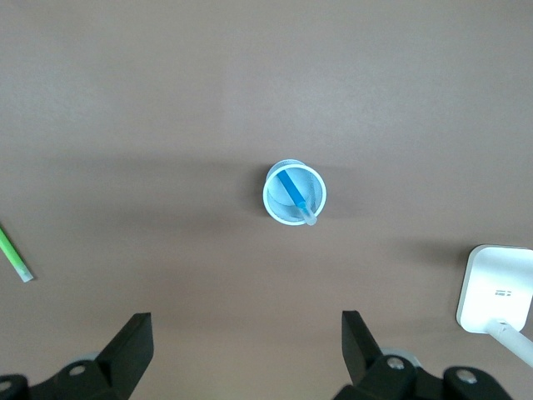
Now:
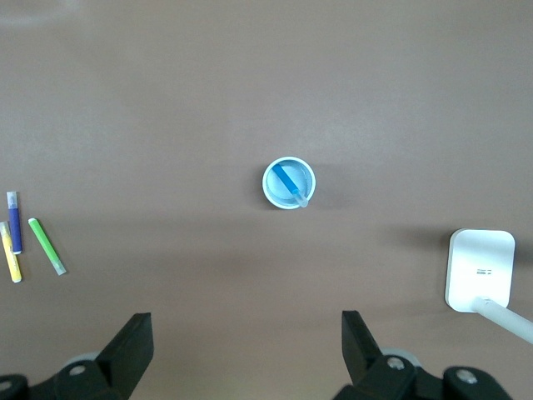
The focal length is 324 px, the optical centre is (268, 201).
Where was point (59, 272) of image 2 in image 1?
[24, 279]
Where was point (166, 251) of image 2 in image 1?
[148, 258]
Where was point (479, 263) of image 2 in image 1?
[498, 284]
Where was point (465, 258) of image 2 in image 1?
[484, 278]
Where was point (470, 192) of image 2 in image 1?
[497, 204]
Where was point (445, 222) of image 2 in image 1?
[466, 236]
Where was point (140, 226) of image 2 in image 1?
[118, 229]
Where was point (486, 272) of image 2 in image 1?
[506, 293]
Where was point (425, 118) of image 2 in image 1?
[457, 117]
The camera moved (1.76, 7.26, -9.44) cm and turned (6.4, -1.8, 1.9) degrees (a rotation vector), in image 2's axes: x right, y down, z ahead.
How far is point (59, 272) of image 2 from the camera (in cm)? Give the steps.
Same point in image 1: (24, 279)
Lens distortion: small
With the camera's turn undone = (24, 279) rotated by (-6.4, 1.8, -1.9) degrees = (35, 324)
Disparity in y = 324 − 272 = 52 px
Pixels from centre = 324 − 201 = 123 px
Depth = (focal length × move down − pixels from centre × move ahead) ÷ disparity = (324 × 7.26 − 123 × (-9.44)) ÷ 52 = (2352.24 − (-1161.12)) ÷ 52 = 3513.36 ÷ 52 = 67.6 cm
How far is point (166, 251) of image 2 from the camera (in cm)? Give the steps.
Same point in image 1: (148, 258)
Lens distortion: small
With the camera's turn undone = (148, 258) rotated by (-6.4, 1.8, -1.9) degrees = (159, 299)
Disparity in y = 299 − 251 = 48 px
Pixels from centre = 299 − 201 = 98 px
Depth = (focal length × move down − pixels from centre × move ahead) ÷ disparity = (324 × 7.26 − 98 × (-9.44)) ÷ 48 = (2352.24 − (-925.12)) ÷ 48 = 3277.36 ÷ 48 = 68.3 cm
